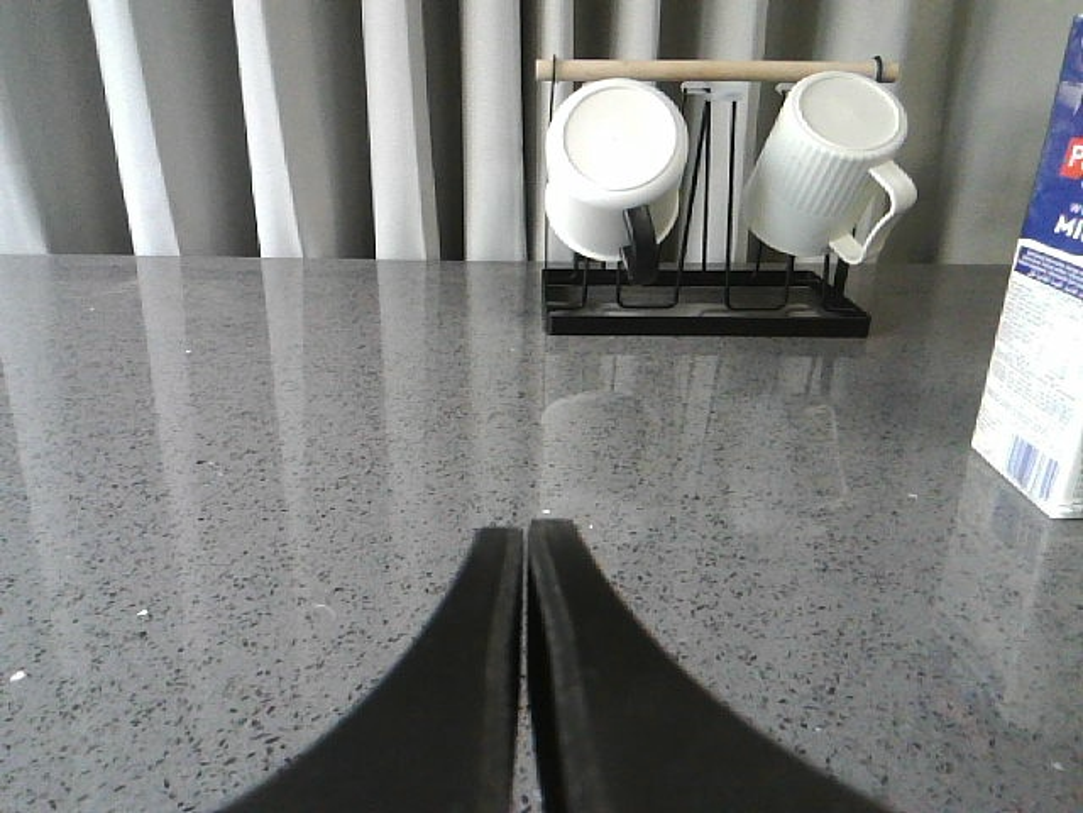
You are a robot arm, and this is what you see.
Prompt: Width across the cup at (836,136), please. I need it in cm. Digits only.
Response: 9.8

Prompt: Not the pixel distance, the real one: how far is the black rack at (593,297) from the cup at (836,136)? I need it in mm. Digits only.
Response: 218

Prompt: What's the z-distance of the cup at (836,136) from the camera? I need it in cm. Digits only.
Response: 50.6

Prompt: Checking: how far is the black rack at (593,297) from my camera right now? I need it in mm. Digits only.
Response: 653

